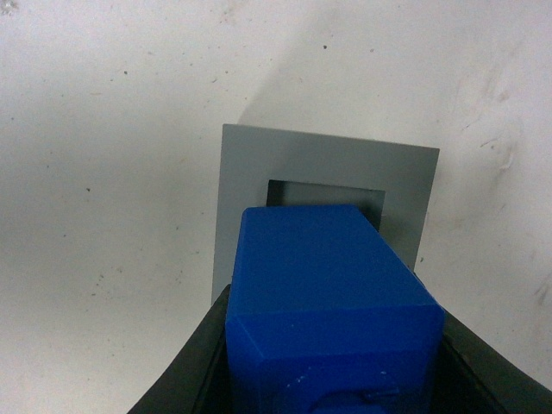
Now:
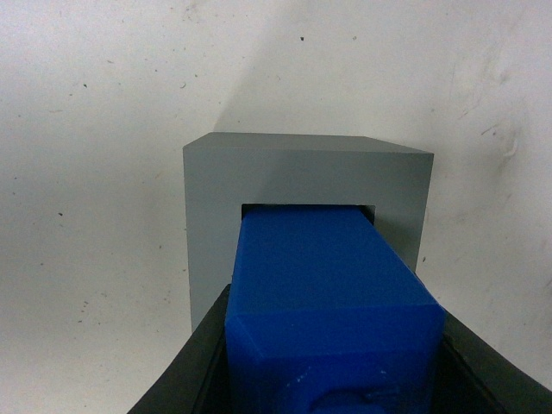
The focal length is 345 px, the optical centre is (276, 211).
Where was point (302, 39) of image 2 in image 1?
[325, 47]
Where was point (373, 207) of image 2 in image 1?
[383, 193]
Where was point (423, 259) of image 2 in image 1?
[421, 259]
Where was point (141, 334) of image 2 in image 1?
[151, 311]
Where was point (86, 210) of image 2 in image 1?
[112, 187]
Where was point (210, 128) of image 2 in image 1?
[235, 121]
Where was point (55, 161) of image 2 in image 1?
[89, 140]
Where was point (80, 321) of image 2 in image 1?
[94, 294]
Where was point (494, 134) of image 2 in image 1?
[492, 147]
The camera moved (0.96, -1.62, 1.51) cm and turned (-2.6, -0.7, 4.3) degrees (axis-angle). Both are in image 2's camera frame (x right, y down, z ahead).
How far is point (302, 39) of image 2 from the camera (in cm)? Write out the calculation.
In image 1: (325, 47)
Lens distortion: small
With the camera's turn undone = (325, 47) rotated by (2.6, 0.7, -4.3) degrees = (317, 24)
Parallax in x = 317 - 302 = 15 px
Pixels from centre = 317 - 276 = 41 px
Depth = (focal length × move right - pixels from centre × move ahead) / parallax = (345 × 0.96 - 41 × 1.51) / 15 = (331.2 - 61.91) / 15 = 269.29 / 15 = 18.0 cm
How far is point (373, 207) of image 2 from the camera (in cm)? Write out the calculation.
In image 1: (383, 193)
Lens distortion: small
With the camera's turn undone = (383, 193) rotated by (2.6, 0.7, -4.3) degrees = (386, 169)
Parallax in y = 169 - 207 = -38 px
Pixels from centre = 169 - 211 = -42 px
Depth = (focal length × move down - pixels from centre × move ahead) / parallax = (345 × (-1.62) - (-42) × 1.51) / (-38) = (-558.9 - (-63.42)) / (-38) = -495.48 / (-38) = 13.0 cm
